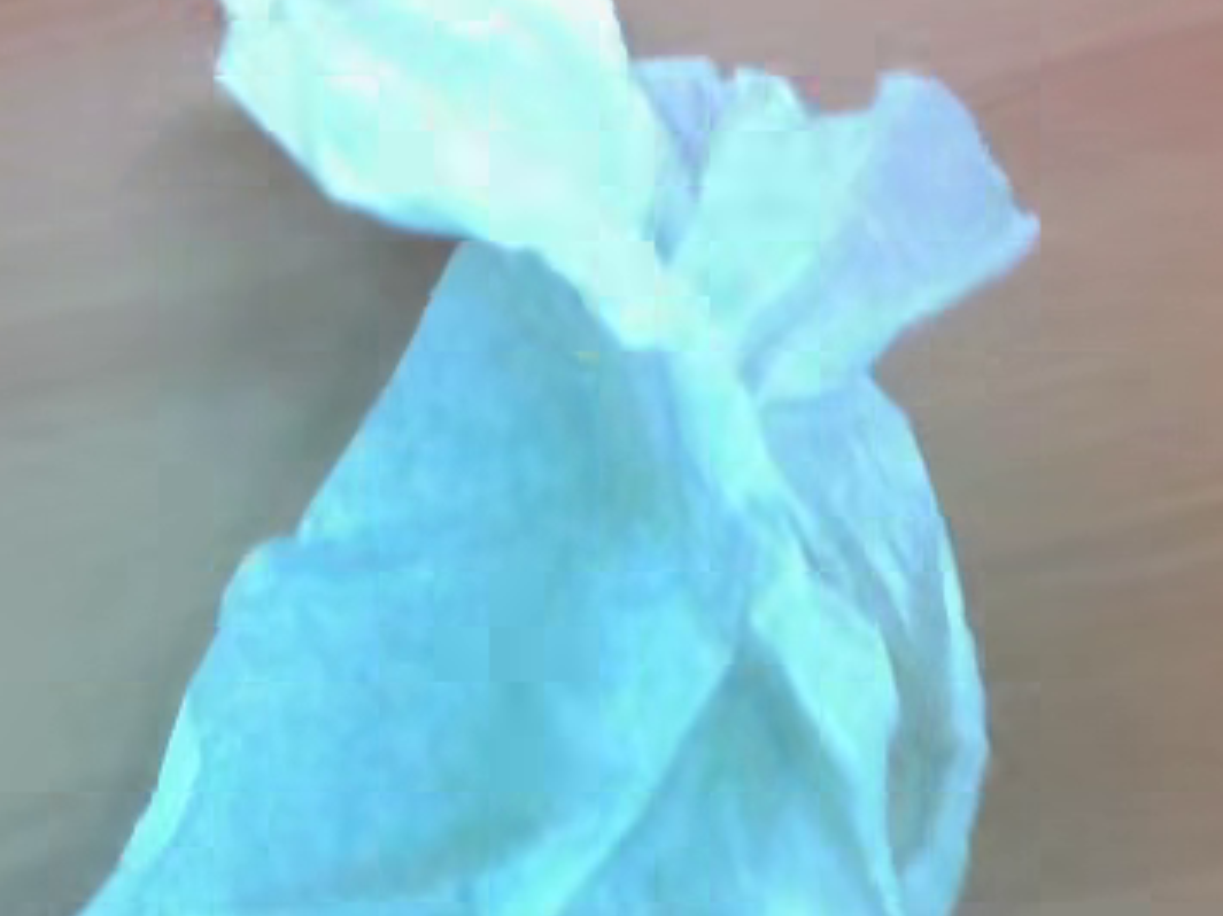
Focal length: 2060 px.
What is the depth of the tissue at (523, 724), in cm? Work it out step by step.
Actual size: about 9.5 cm
Edges: (195, 674), (979, 794)
Apparent size = sqrt((979 - 195)^2 + (794 - 674)^2) = 793 px
Depth = focal length * actual size / apparent size = 2060 * 9.5 / 793 = 24.7 cm
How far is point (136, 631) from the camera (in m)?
0.26
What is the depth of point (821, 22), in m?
0.26
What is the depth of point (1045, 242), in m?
0.26
